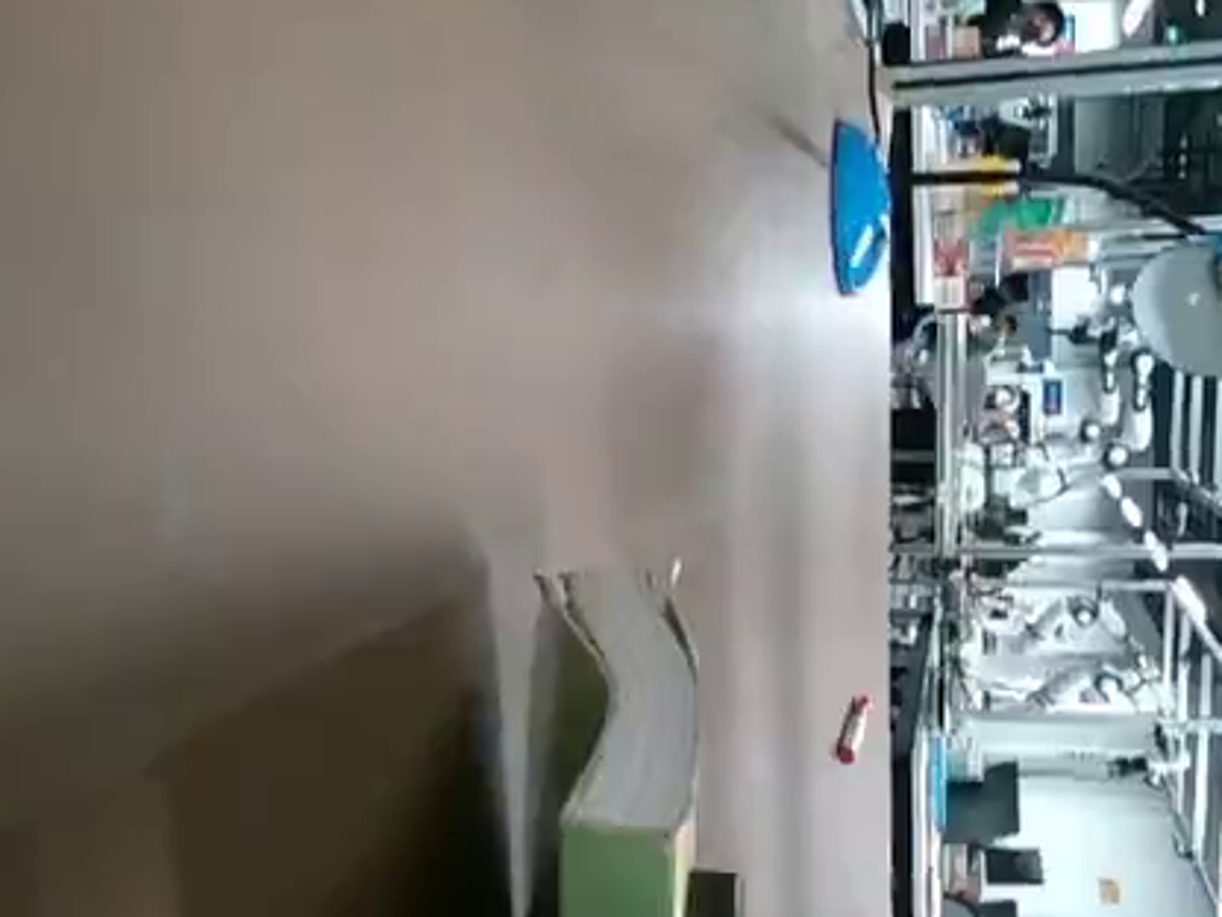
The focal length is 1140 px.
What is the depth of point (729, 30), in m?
0.527
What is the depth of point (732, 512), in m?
0.539
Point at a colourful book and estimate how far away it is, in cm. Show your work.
Location: (624, 868)
Endpoints: (560, 911), (684, 907)
Size in the image = √((684 − 560)² + (911 − 907)²) = 124 px
Physical size ≈ 1.3 cm
Distance = focal length × physical size ÷ size in the image = 1140 × 1.3 ÷ 124 = 12.0 cm
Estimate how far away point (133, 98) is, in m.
0.159
